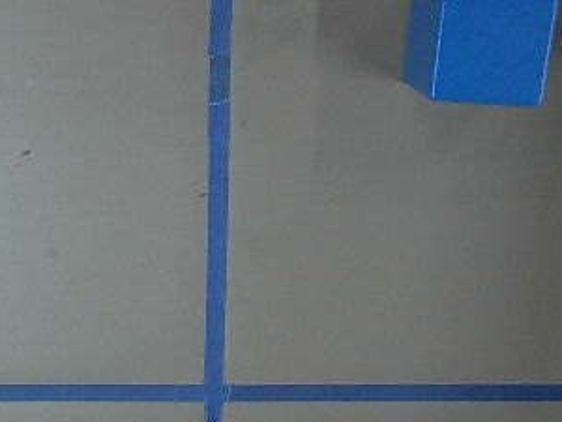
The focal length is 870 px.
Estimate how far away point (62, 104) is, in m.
0.420
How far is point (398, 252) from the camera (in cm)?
44.4
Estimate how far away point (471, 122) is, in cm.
42.7
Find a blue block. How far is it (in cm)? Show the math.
Pixel: (480, 38)
Opposite edges: (409, 36), (549, 50)
Apparent span = √((549 - 409)² + (50 - 36)²) = 141 px
Actual span ≈ 6.2 cm
Distance from the camera = focal length · actual span / apparent span = 870 · 6.2 / 141 = 38.3 cm
